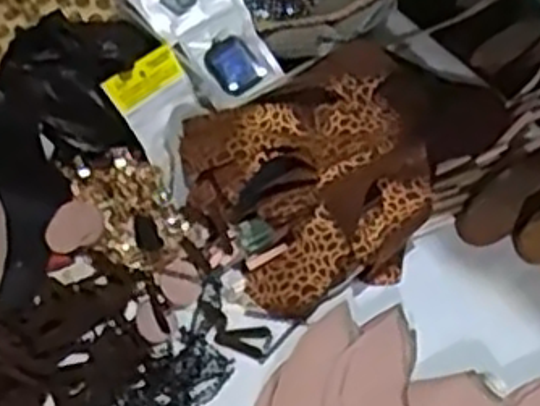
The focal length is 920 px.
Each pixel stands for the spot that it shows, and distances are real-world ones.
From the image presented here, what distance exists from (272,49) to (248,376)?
0.310 m

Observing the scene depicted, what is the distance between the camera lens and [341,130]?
0.755 metres

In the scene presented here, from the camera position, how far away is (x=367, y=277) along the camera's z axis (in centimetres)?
74.2

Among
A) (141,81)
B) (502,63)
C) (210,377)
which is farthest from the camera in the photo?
(502,63)

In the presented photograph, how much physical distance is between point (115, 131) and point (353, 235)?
0.225 metres

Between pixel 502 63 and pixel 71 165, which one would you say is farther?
pixel 502 63

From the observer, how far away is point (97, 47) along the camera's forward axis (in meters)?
0.802

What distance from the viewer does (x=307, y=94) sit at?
781 mm

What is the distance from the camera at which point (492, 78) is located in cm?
92.6

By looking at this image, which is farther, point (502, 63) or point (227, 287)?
point (502, 63)

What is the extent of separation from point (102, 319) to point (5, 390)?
9.5cm

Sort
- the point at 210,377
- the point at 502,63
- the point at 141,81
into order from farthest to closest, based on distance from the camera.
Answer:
the point at 502,63, the point at 141,81, the point at 210,377

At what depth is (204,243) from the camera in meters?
0.763

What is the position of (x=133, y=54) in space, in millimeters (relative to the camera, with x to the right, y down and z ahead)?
(-115, -125, 797)

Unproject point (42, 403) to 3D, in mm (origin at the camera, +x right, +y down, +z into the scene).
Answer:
(-172, 152, 696)

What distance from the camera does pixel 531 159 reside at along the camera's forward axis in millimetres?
779

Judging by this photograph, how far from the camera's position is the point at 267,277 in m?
0.733

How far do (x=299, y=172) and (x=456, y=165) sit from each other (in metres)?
0.140

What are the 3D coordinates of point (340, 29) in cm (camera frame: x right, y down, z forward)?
(6.2, -15.0, 81.6)

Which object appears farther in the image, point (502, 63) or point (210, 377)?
point (502, 63)

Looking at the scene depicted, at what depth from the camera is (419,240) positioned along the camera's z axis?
77.3 cm

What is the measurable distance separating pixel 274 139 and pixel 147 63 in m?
0.131

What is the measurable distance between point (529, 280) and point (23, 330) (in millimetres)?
411
